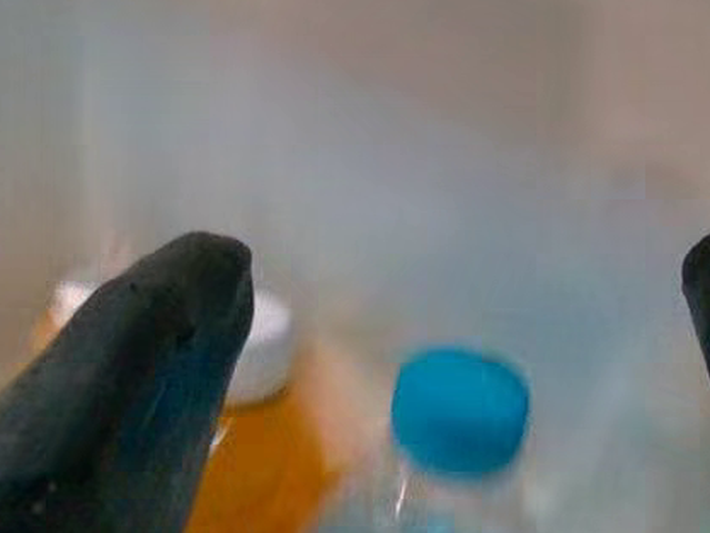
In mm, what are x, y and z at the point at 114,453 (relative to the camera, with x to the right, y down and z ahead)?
(-21, 16, 63)

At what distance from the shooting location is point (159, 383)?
0.070 meters

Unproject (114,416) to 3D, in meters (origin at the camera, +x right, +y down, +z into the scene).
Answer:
(-0.021, 0.013, 0.064)

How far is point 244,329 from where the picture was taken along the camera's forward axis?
0.098 metres

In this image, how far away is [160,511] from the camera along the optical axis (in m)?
0.073

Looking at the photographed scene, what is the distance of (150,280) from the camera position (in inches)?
3.14

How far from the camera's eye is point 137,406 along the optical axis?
66 mm

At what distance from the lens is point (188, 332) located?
0.076 m

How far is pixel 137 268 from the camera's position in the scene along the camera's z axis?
8.7cm

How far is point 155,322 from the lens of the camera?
73mm

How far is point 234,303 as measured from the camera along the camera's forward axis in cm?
9.1

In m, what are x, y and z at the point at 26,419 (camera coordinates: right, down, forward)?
(-0.028, 0.013, 0.062)
